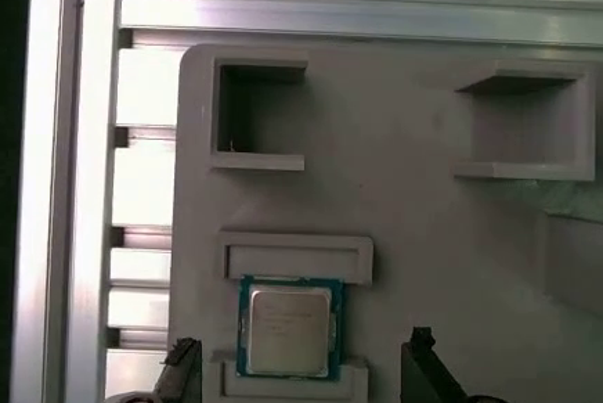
8 cm of clearance, enough for the chip? True or false? Answer: True.
What depth does the camera see the chip at in cm? Just the number. Answer: 19.8
